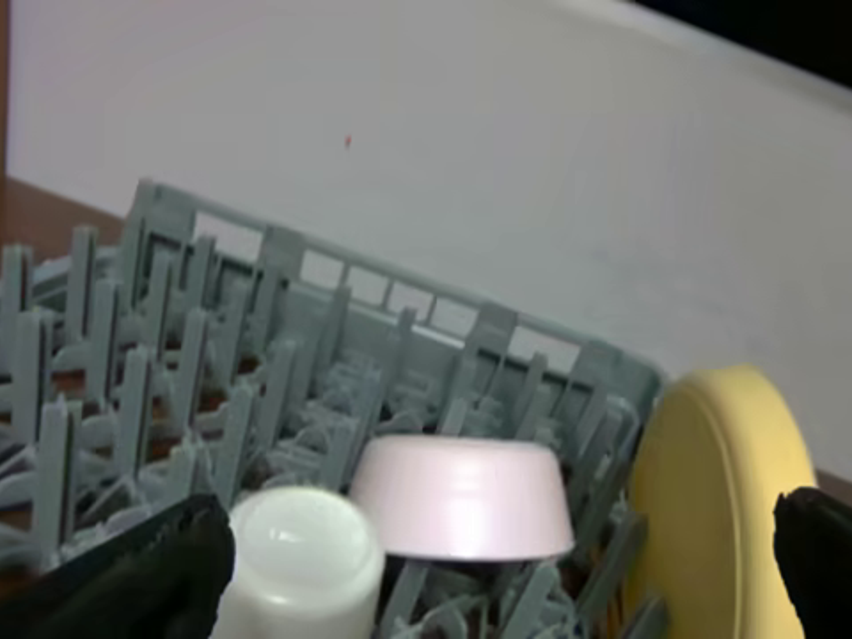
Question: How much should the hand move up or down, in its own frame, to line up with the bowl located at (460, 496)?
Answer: You'd move 10.2 cm down.

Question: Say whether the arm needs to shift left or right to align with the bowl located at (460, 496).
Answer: left

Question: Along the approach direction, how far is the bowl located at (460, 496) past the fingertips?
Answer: That'd be 11.6 cm.

